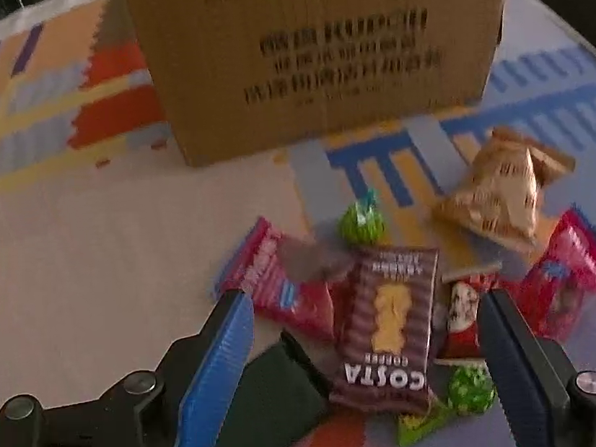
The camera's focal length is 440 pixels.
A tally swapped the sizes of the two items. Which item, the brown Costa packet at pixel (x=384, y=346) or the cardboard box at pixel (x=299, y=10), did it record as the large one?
The brown Costa packet
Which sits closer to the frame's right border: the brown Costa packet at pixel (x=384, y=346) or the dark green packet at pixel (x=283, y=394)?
The brown Costa packet
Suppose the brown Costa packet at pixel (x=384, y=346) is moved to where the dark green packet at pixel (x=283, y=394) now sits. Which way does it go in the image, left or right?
Left
